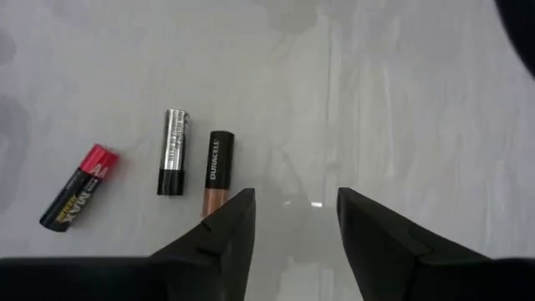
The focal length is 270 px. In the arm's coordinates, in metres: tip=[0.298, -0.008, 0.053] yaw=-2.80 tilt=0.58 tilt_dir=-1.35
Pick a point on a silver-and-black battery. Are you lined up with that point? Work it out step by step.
Silver-and-black battery: at (171, 176)
Where the gripper would land: (280, 205)
Error right in the image ≈ -0.060 m
Error up in the image ≈ 0.015 m
Image right, in the arm's axes = (cos(yaw), sin(yaw)) = (cos(-2.80), sin(-2.80)) = (-0.942, -0.335)
Image up, in the arm's axes = (-sin(yaw), cos(yaw)) = (0.335, -0.942)
Move = error right × image right + error up × image up = -0.060 × (-0.942, -0.335) + 0.015 × (0.335, -0.942) = (0.062, 0.006) m
Goal = tip + move = (0.298, -0.008) + (0.062, 0.006) = (0.360, -0.002) m
Length of the move = √(0.062² + 0.006²) = 0.062 m
Lined up (within 0.02 m)? 0.062 ≥ 0.02, so no
